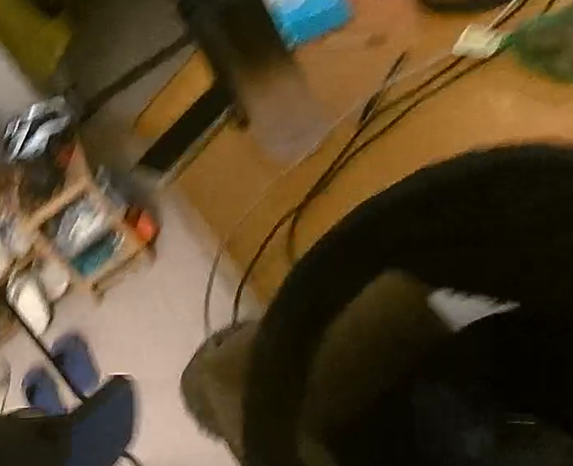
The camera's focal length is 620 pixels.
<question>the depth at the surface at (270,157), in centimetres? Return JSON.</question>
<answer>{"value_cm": 61.2}</answer>
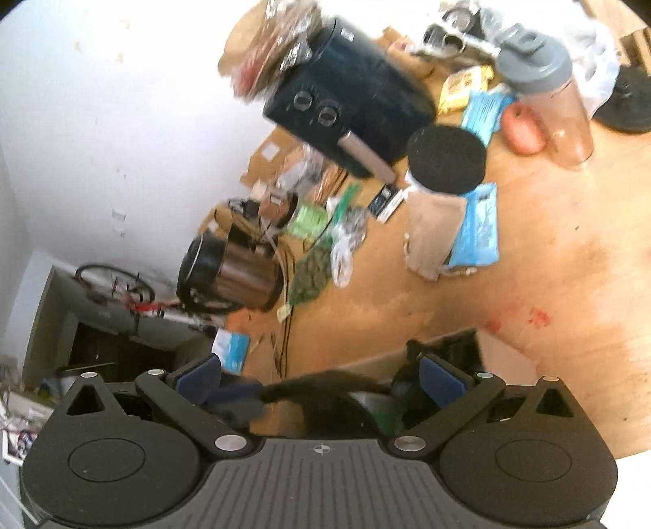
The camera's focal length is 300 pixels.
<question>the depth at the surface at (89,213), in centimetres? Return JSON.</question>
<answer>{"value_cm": 139.4}</answer>
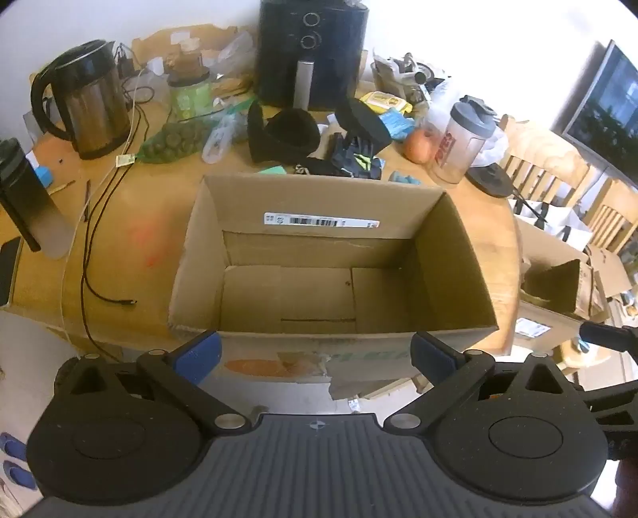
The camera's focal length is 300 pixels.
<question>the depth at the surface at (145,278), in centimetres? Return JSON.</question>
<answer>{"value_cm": 37.4}</answer>
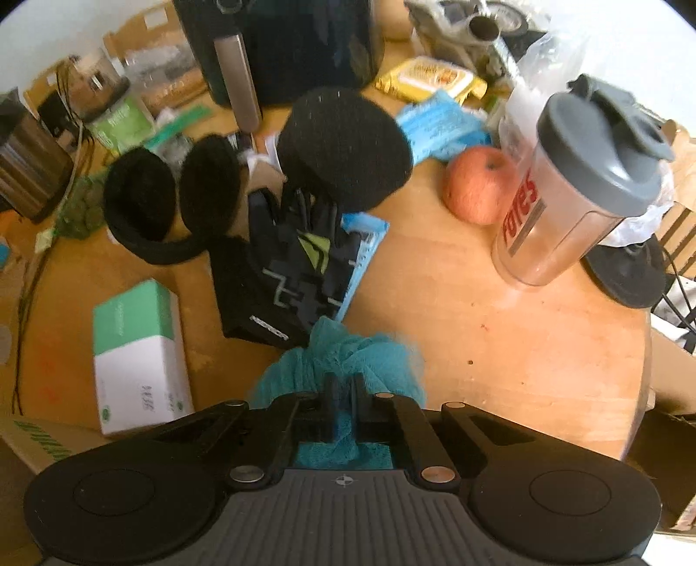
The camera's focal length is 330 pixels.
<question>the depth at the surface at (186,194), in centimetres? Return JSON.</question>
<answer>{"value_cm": 30.8}</answer>
